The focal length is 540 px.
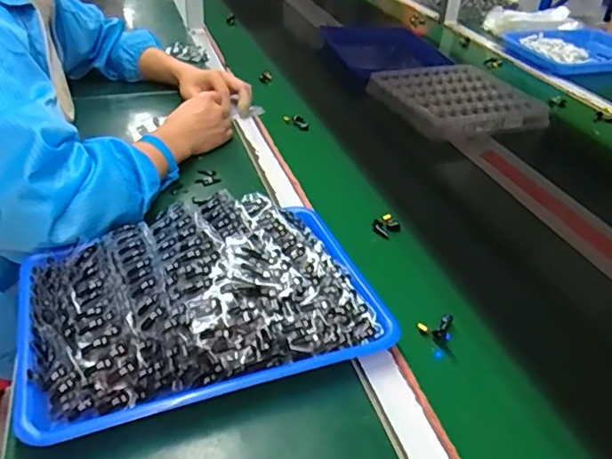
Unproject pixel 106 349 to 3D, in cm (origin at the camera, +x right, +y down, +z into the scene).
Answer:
(-16.9, 10.1, 45.9)

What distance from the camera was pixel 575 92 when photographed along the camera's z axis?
1.136 metres

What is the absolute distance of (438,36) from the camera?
5.059 feet

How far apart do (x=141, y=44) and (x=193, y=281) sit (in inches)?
28.44

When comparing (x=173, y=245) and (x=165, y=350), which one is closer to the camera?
(x=165, y=350)

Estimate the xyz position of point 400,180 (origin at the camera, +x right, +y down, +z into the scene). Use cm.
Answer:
(20.5, -10.7, 117.5)

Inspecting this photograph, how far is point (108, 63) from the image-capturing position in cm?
104.6

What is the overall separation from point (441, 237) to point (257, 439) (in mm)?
800

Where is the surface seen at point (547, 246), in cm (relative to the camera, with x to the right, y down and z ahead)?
(45.1, 3.2, 101.4)

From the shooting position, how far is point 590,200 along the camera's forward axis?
194.3cm

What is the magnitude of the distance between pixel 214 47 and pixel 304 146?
0.340 meters

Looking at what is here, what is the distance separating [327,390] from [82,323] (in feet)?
0.750

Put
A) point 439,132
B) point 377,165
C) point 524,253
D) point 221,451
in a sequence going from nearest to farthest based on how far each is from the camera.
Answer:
1. point 221,451
2. point 439,132
3. point 524,253
4. point 377,165

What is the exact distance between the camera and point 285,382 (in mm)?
500

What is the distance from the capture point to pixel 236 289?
469mm

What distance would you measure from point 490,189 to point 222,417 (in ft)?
2.566

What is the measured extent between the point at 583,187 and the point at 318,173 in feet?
4.047

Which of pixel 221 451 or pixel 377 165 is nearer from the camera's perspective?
pixel 221 451

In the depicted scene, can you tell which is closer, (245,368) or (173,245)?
(245,368)

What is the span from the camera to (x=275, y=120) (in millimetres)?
1162

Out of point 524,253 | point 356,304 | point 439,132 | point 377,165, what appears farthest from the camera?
point 377,165

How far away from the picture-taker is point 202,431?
1.507 ft

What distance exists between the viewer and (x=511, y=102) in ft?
3.247
